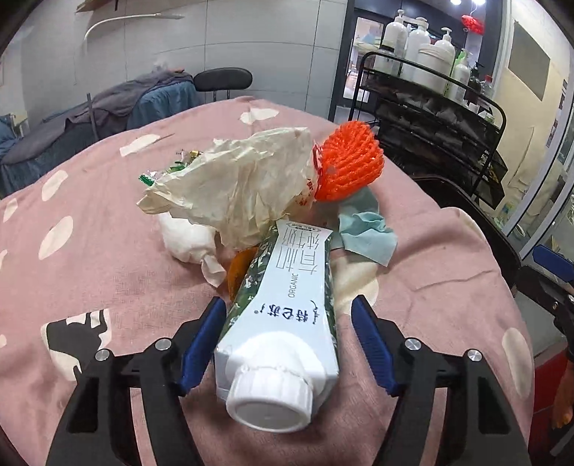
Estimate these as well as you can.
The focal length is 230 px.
viewer distance to the spot at (188, 135):
28.6 centimeters
the spot at (360, 289) distance from viewpoint:
15.7 centimeters
range to the spot at (175, 288):
14.7 centimeters
straight-line distance the spot at (268, 154) to the spot at (202, 201):
3.9 centimeters
the spot at (295, 258) camera distance:
11.8 centimeters
range to the spot at (268, 154):
10.8 centimeters
sensor-to-spot at (202, 201) distance:
10.2 centimeters
